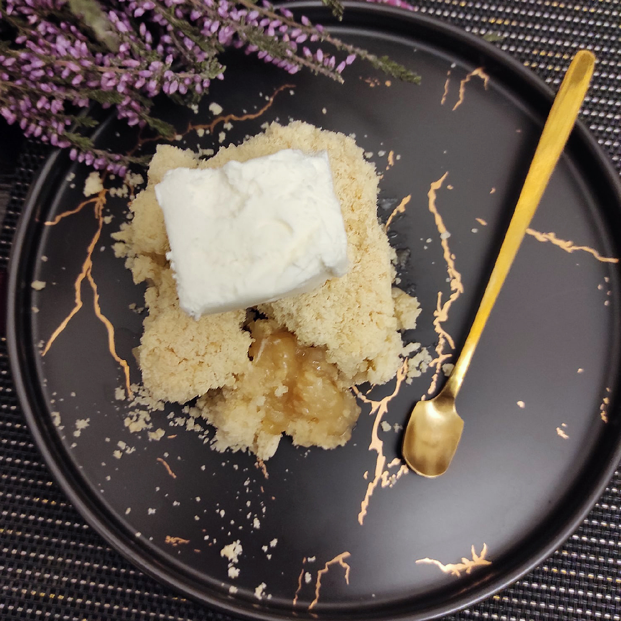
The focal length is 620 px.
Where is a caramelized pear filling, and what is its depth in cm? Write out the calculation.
Position in the image: (299, 389)
Edges: (251, 327), (344, 442)
Size in the image = √((344 - 251)² + (442 - 327)²) = 148 px
Real size ≈ 4.7 cm
Depth = focal length · real size / size in the image = 620 · 4.7 / 148 = 19.7 cm
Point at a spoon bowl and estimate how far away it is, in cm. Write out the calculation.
Position in the image: (433, 436)
Edges: (423, 476), (442, 395)
Size in the image = √((442 - 423)² + (476 - 395)²) = 83 px
Real size ≈ 2.7 cm
Depth = focal length · real size / size in the image = 620 · 2.7 / 83 = 20.2 cm
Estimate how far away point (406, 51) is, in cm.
21.0
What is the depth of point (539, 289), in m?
0.208
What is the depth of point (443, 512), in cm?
20.5
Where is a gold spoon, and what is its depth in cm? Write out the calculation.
Position in the image: (439, 410)
Edges: (418, 472), (588, 53)
Size in the image = √((588 - 418)² + (472 - 53)²) = 452 px
Real size ≈ 14.8 cm
Depth = focal length · real size / size in the image = 620 · 14.8 / 452 = 20.3 cm
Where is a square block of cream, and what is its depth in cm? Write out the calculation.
Position in the image: (252, 231)
Edges: (166, 255), (340, 210)
Size in the image = √((340 - 166)² + (255 - 210)²) = 180 px
Real size ≈ 4.9 cm
Depth = focal length · real size / size in the image = 620 · 4.9 / 180 = 16.9 cm
